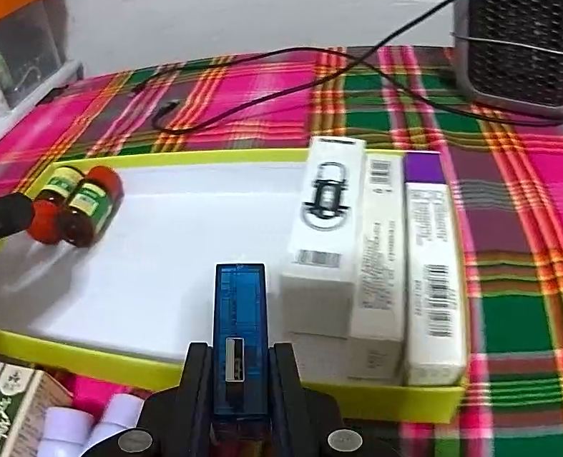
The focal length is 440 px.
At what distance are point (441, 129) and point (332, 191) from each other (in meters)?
0.163

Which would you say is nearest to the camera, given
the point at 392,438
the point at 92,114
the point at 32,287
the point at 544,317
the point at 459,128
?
the point at 392,438

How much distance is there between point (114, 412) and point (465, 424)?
14.7cm

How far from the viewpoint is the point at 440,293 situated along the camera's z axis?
16.9 centimetres

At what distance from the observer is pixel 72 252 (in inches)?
10.75

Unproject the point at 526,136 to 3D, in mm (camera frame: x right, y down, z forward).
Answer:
(196, -74, 308)

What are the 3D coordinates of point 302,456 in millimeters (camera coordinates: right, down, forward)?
(5, 43, 75)

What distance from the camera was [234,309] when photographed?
128 mm

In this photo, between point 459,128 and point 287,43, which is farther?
point 287,43

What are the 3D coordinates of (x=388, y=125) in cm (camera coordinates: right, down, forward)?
(8.5, -8.2, 33.7)

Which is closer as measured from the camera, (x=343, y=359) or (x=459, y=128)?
(x=343, y=359)

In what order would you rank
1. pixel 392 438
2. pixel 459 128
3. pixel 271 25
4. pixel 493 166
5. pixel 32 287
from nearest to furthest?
1. pixel 392 438
2. pixel 32 287
3. pixel 493 166
4. pixel 459 128
5. pixel 271 25

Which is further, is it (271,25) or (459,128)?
(271,25)

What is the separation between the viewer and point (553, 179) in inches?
10.48

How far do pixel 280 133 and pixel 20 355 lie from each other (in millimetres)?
252

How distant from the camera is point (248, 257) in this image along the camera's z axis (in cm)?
24.7

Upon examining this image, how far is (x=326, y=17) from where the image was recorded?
2.051 ft

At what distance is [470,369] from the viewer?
180 mm

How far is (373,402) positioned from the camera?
0.157 m

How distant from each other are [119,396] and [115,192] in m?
0.165

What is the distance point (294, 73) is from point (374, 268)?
0.311m

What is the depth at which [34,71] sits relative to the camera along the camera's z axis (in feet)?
1.949

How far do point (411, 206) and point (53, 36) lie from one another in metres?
0.736
